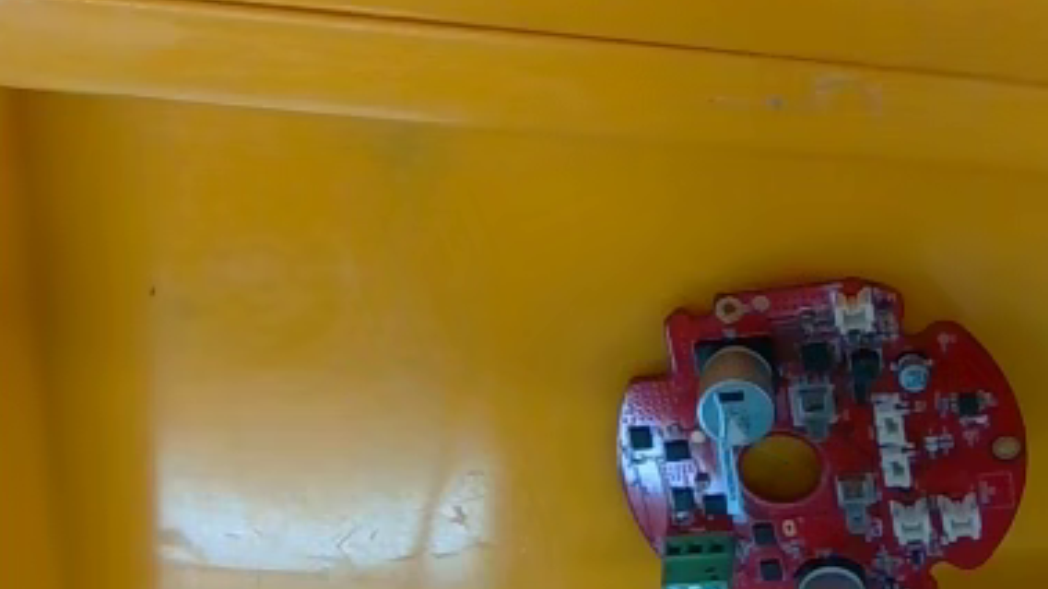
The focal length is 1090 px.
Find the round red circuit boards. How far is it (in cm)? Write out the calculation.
Pixel: (817, 452)
Edge pixels: (631, 383), (1004, 535)
Span in the image = sqrt((1004 - 631)^2 + (535 - 383)^2) = 403 px
Physical span ≈ 9.3 cm
Distance from the camera = focal length * physical span / span in the image = 1090 * 9.3 / 403 = 25.2 cm
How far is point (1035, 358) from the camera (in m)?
0.251
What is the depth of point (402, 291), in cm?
23.9
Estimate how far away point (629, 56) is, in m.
0.156
